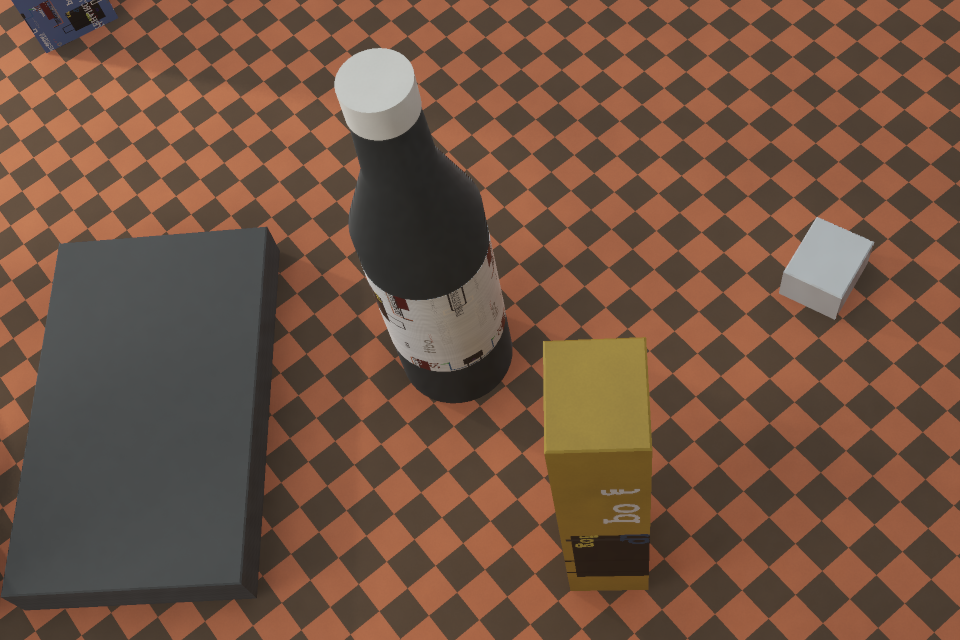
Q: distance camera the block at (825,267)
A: 0.616 m
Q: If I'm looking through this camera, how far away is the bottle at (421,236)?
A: 0.497 m
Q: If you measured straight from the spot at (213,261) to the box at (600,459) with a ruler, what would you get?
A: 0.313 m
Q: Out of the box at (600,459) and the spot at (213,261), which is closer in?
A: the box at (600,459)
